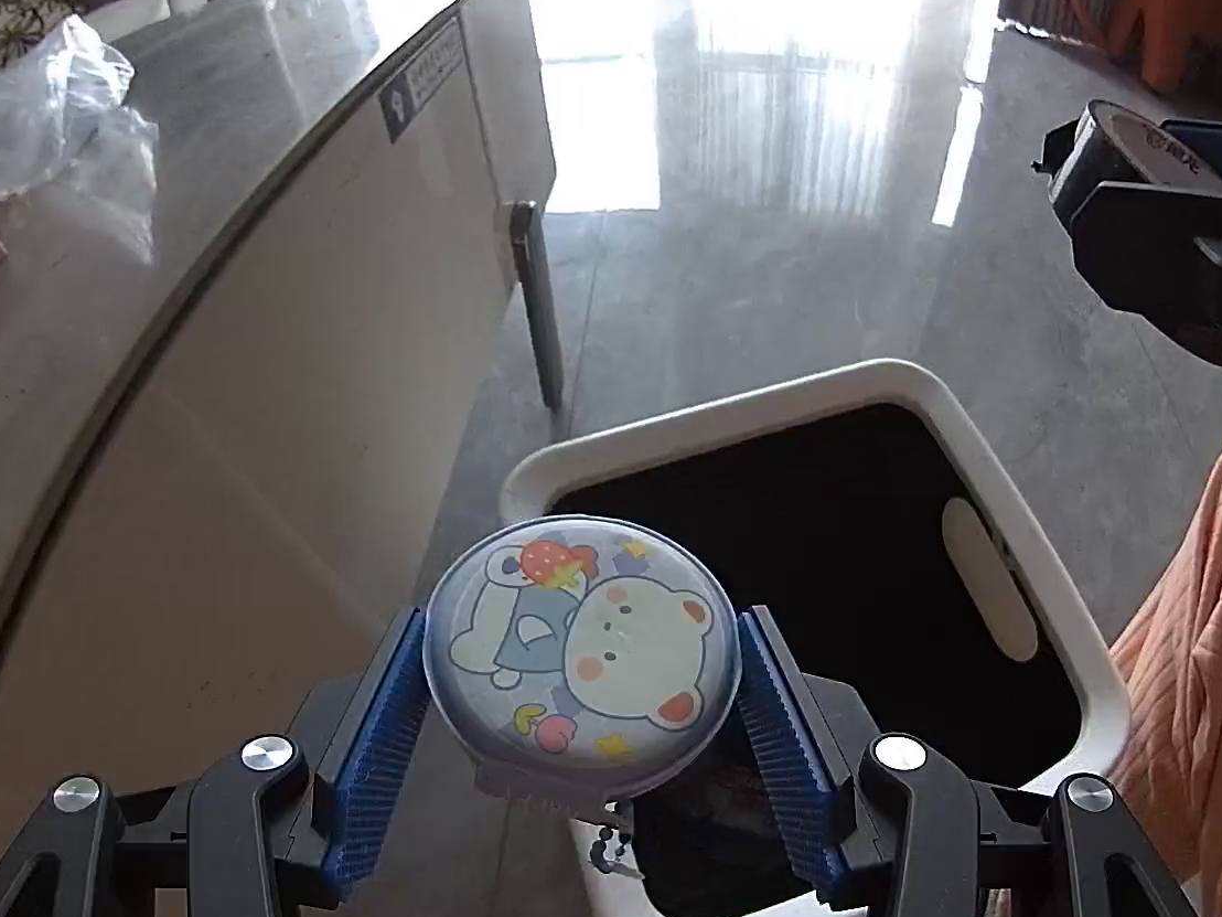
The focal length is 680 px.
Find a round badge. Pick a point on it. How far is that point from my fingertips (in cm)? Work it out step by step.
Where the fingertips would meet: pixel (576, 638), depth: about 13.1 cm
Round badge: pixel (583, 647), depth: about 10.9 cm
Ahead = object depth - fingertip depth = 10.9 - 13.1 = -2.2 cm
Right of the fingertips: about 0.1 cm
Down from the fingertips: about -0.4 cm
Total distance = sqrt(ahead^2 + right^2 + down^2) = sqrt((-2.2)^2 + 0.1^2 + (-0.4)^2) = 2.2 cm
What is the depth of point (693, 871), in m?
0.354
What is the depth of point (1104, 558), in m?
0.494
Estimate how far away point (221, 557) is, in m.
0.207
